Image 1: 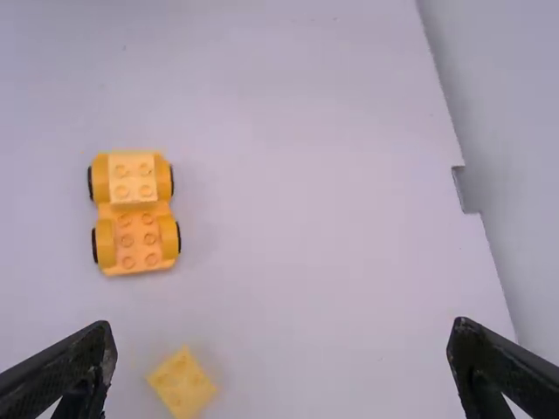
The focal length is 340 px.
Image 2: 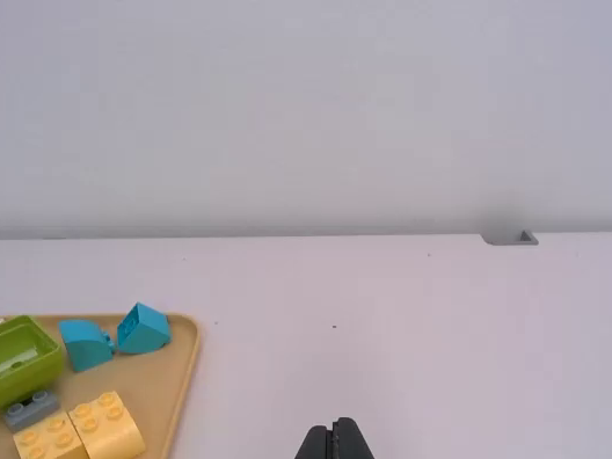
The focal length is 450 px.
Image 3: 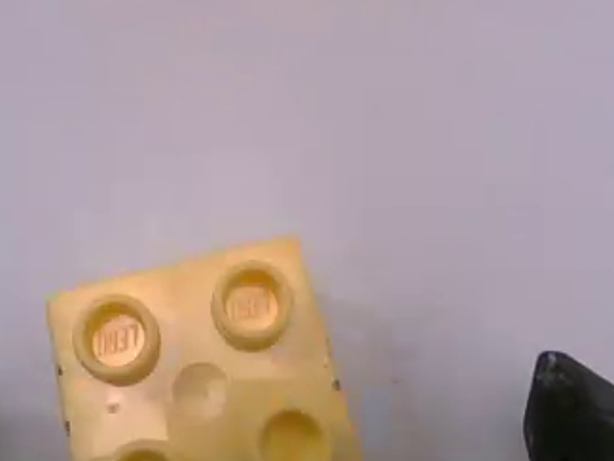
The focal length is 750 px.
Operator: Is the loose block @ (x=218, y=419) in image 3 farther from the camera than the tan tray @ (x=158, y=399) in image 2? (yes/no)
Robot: no
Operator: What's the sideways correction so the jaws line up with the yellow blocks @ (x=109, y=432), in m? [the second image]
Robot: left: 0.145
